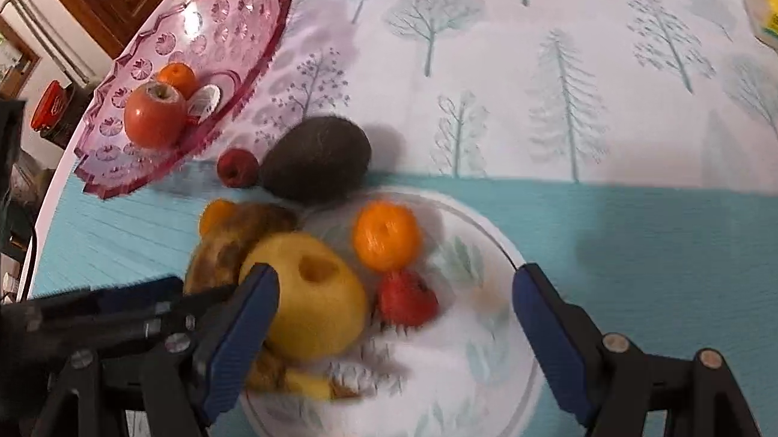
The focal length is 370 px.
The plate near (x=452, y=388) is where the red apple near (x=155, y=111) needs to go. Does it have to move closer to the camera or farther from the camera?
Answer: closer
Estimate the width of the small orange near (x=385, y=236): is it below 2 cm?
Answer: no
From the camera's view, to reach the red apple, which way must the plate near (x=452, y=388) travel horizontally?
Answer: left
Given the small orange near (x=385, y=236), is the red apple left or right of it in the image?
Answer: left
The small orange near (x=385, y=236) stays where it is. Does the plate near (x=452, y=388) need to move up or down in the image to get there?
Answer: up
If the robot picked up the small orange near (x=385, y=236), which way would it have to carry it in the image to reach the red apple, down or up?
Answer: up
